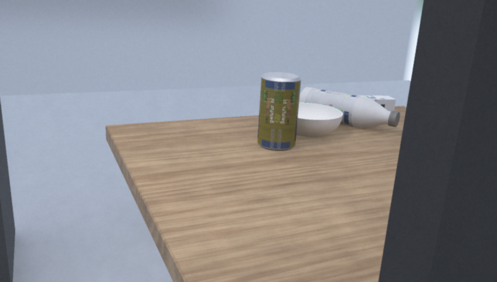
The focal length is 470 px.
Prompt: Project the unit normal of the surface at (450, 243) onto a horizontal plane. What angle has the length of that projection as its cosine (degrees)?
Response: 0°

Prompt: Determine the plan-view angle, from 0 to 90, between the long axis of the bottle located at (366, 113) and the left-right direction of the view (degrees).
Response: 34°

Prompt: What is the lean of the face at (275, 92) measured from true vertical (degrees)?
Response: 0°

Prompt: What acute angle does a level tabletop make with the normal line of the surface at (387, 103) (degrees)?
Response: 0°

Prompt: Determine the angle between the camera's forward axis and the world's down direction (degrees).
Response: 72°

